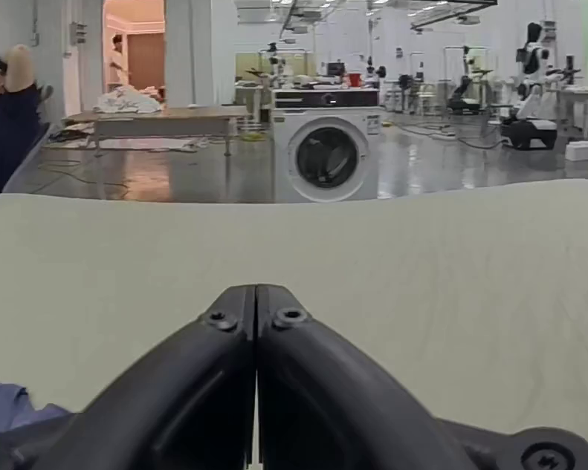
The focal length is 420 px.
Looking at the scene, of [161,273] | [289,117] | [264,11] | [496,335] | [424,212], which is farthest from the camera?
[264,11]

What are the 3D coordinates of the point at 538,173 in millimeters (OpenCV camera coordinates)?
(2375, -445, 3679)

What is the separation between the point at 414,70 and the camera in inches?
321.41

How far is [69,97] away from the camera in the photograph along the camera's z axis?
19.770 ft

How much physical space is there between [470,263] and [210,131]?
170.7cm

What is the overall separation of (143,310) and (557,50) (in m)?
8.041

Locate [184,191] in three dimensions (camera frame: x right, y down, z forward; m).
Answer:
(-0.902, -0.338, 3.420)

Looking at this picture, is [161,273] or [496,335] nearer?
[496,335]

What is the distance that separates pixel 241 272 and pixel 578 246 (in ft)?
2.362

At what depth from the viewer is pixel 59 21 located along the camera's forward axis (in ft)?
17.528

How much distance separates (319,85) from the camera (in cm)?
224.3

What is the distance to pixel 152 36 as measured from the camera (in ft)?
21.315

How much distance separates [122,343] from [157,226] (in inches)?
18.78

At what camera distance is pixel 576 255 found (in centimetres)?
78.0

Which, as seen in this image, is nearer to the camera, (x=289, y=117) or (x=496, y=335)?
(x=496, y=335)

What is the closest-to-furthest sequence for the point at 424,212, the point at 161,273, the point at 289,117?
1. the point at 161,273
2. the point at 424,212
3. the point at 289,117

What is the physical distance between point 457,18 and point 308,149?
300.53 inches

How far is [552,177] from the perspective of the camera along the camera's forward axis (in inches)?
139.29

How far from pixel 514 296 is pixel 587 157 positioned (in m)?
4.503

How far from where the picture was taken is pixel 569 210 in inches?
40.67

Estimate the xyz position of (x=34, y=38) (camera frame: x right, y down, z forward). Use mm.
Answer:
(-4211, -2924, 5371)

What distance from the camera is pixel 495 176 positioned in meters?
3.730
